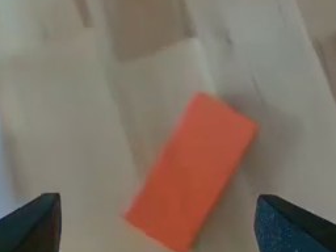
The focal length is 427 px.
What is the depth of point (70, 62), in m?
0.200
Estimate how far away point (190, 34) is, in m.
0.189
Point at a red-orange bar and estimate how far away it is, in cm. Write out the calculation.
Location: (190, 172)
Edge pixels: (154, 237), (229, 107)
Apparent size = √((229 - 154)² + (237 - 107)²) = 150 px
Physical size ≈ 6.0 cm
Depth = focal length · physical size / apparent size = 427 · 6.0 / 150 = 17.1 cm
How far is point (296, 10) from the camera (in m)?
0.181
